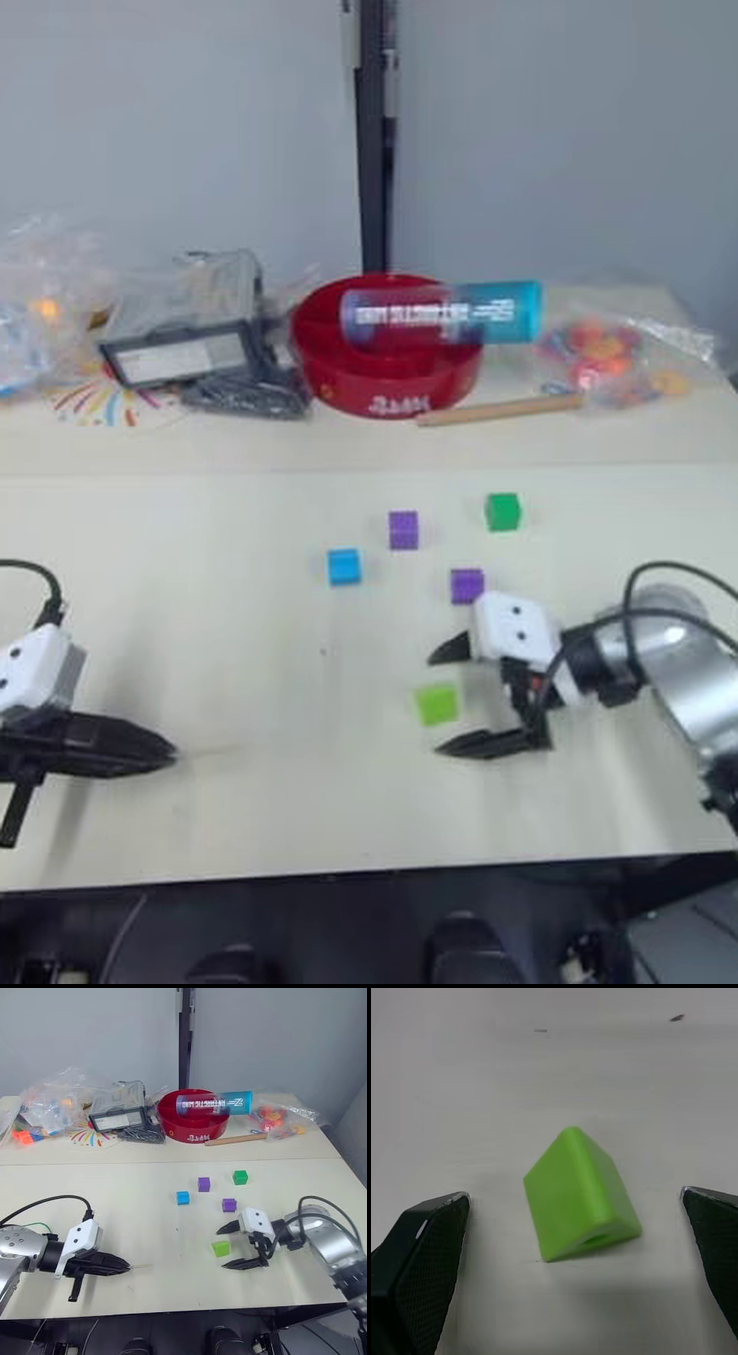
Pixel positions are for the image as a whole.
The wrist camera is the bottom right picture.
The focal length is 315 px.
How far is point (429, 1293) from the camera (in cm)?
6.9
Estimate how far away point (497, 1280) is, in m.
0.092
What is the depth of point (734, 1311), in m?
0.074
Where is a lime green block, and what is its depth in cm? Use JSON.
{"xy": [581, 1194], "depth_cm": 7.6}
